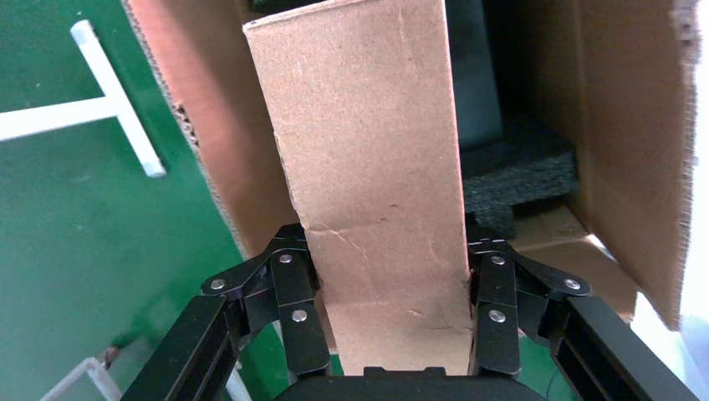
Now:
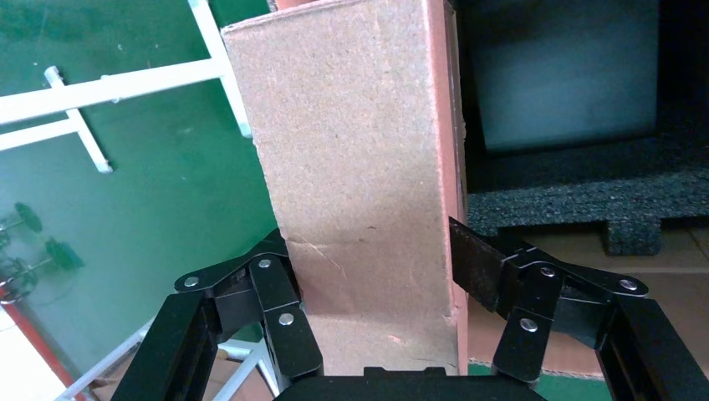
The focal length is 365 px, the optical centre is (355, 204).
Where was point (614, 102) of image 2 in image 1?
[468, 115]
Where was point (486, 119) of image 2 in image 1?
hidden
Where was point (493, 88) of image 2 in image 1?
hidden
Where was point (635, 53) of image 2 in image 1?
[476, 76]
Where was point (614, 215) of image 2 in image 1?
[477, 206]
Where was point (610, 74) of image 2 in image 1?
[462, 93]
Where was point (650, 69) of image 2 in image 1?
[489, 88]
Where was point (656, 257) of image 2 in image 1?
[516, 239]
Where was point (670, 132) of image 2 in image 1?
[512, 137]
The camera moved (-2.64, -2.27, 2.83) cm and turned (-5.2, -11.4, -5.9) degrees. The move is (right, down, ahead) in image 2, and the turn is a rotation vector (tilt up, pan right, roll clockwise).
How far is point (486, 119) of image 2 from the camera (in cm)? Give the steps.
Match in image 1: hidden, so can't triangulate
Depth by eye ≈ 39.7 cm
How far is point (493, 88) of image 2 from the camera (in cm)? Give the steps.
Match in image 1: hidden, so can't triangulate
Depth by eye ≈ 37.8 cm
